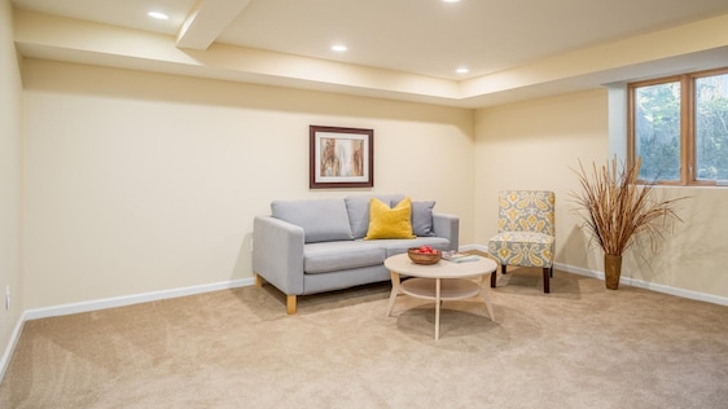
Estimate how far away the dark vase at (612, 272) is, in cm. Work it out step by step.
Endpoints: (612, 254), (612, 290)
Real size: about 34.8 cm
Size in the image = 290 - 254 = 36 px
Focal length: about 440 px
Depth = focal length * real size / size in the image = 440 * 34.8 / 36 = 425.3 cm
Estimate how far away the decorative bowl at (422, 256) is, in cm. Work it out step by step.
Endpoints: (407, 255), (441, 255)
Real size: about 26.0 cm
Size in the image = 441 - 407 = 34 px
Depth = focal length * real size / size in the image = 440 * 26.0 / 34 = 336.5 cm
